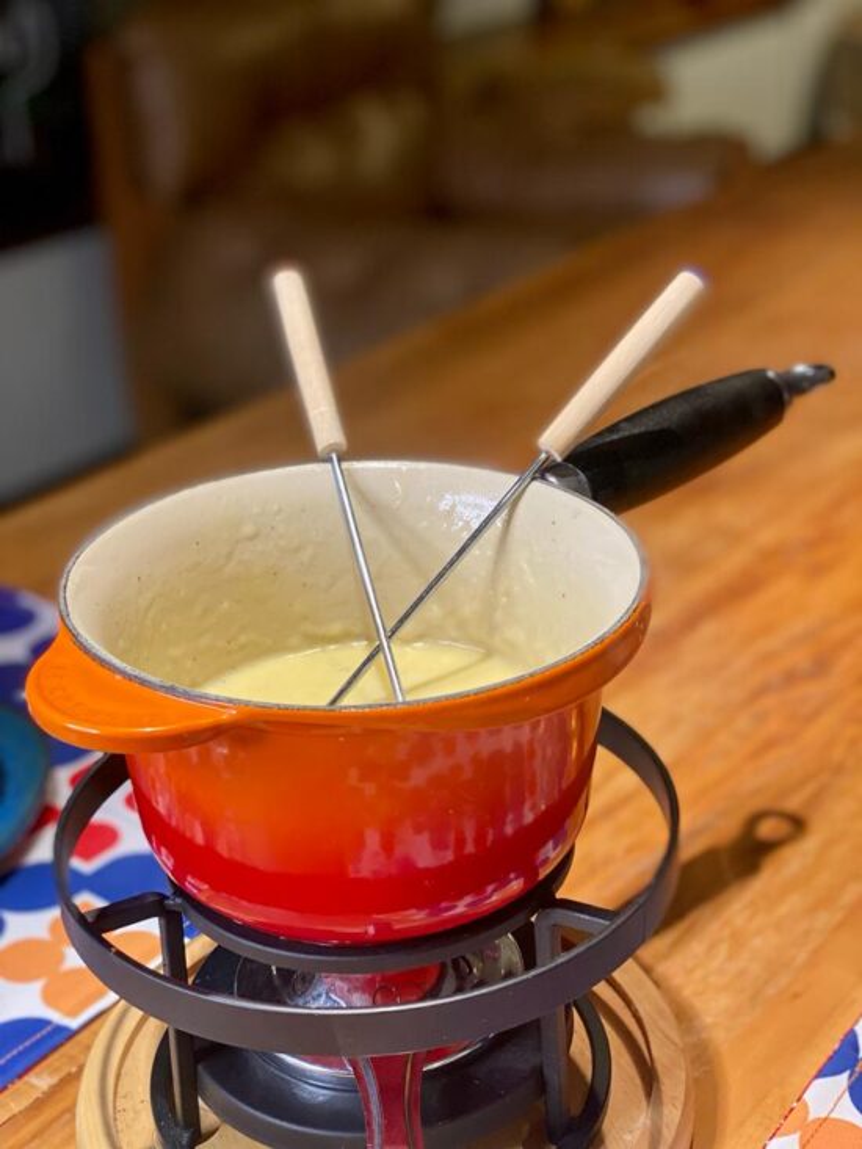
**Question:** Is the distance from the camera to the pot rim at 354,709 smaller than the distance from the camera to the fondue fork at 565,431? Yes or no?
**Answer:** Yes

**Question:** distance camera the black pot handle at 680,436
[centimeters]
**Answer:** 82.9 cm

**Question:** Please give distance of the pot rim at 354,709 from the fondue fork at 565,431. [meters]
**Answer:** 0.169 m

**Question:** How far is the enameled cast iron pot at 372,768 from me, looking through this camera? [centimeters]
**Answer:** 68.2 cm

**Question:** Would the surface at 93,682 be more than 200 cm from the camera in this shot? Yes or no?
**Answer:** No

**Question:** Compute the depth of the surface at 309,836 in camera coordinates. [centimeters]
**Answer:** 69.7 cm

